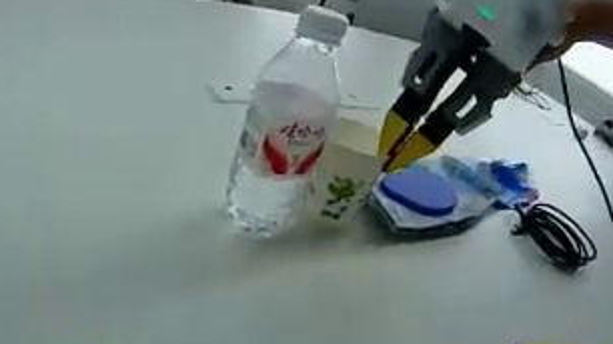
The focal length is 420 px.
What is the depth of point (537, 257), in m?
0.45
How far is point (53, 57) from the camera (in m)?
0.46
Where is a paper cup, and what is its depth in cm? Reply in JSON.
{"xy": [351, 165], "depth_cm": 32.7}
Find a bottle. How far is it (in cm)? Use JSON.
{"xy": [297, 85], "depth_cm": 26.9}
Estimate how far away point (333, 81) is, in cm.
27.9
